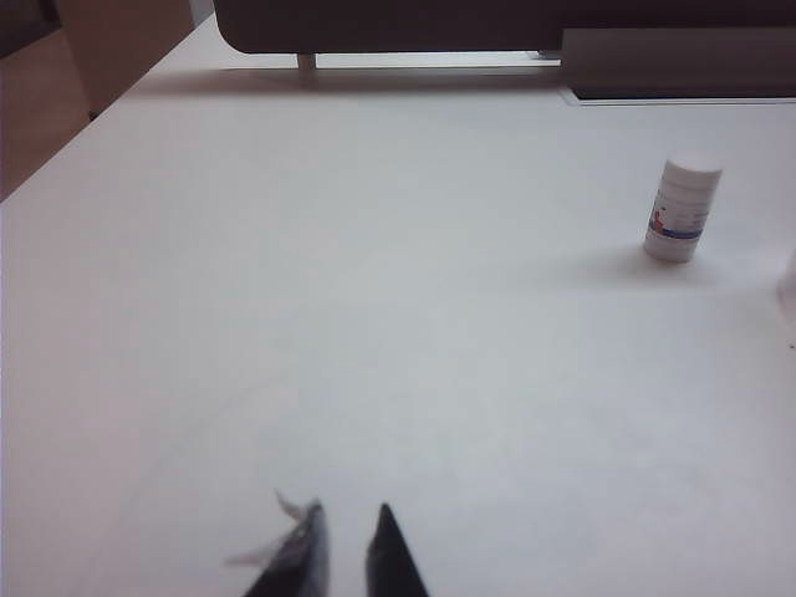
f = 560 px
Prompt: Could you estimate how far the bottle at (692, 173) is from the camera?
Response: 33.3 centimeters

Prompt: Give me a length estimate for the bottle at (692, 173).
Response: 6.7 centimeters

